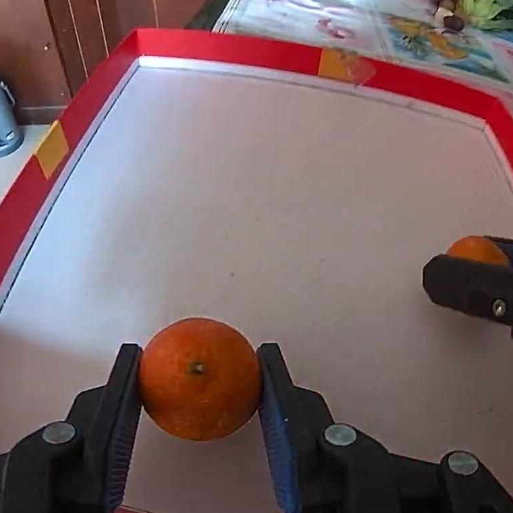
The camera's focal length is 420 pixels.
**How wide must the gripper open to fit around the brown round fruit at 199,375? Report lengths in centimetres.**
3.1 centimetres

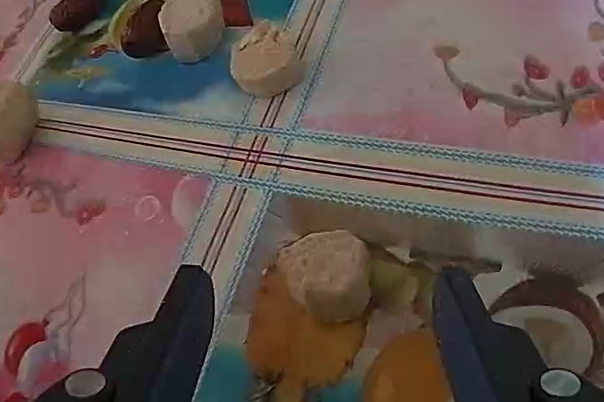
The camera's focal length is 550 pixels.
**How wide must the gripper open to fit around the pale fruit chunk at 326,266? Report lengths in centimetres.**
2.1 centimetres

